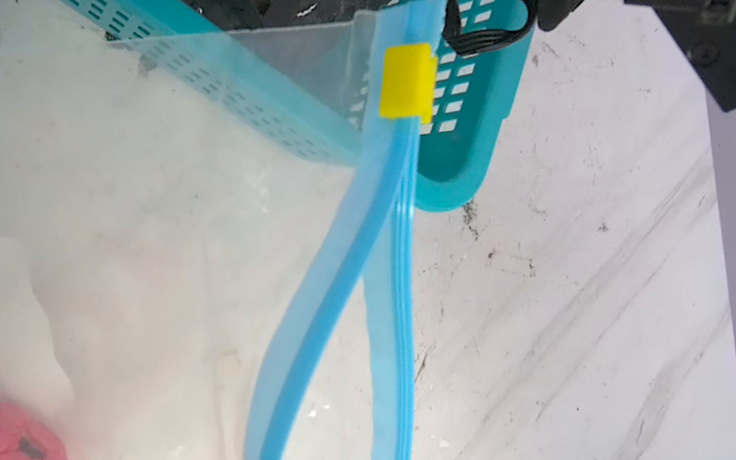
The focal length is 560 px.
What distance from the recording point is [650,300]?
0.562 m

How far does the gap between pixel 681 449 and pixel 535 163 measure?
29.8 cm

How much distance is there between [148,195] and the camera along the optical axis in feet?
0.924

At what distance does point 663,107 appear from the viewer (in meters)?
0.596

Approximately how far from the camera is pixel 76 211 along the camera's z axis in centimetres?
25.8

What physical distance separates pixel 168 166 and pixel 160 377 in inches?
4.12

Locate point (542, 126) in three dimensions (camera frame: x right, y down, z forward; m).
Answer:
(0.131, -0.075, 0.487)

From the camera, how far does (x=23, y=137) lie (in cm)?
24.5

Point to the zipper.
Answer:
(392, 280)

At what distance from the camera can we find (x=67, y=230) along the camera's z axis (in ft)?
0.835

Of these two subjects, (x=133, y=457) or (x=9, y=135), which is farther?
(x=133, y=457)

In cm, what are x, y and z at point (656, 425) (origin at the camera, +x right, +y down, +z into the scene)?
(24.6, 16.3, 55.3)

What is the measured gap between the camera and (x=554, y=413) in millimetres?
470

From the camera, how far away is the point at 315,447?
13.14 inches

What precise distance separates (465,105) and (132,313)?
0.632 ft

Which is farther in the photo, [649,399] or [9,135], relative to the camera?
[649,399]

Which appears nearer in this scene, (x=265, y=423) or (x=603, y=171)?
(x=265, y=423)

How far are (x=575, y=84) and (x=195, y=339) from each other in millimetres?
382
